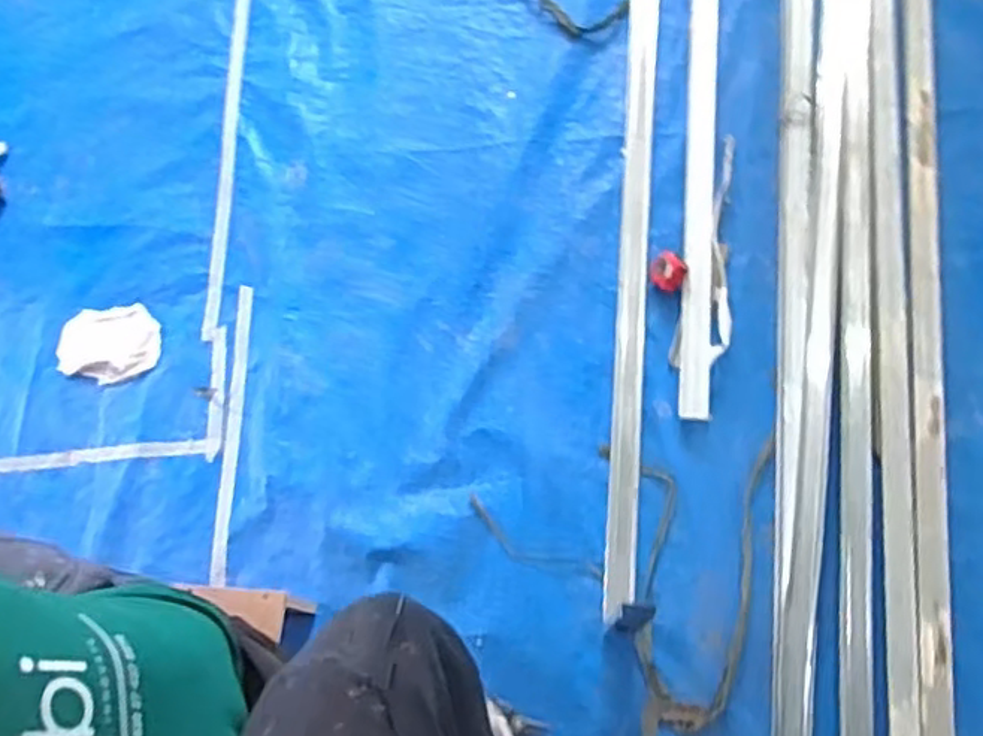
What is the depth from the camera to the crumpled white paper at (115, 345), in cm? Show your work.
Opposite edges: (56, 345), (162, 345)
True size across the view ≈ 19.0 cm
Size in pixels = 162 - 56 = 106 px
Focal length ≈ 850 px
Depth = focal length × true size / size in pixels = 850 × 19.0 / 106 = 152.4 cm
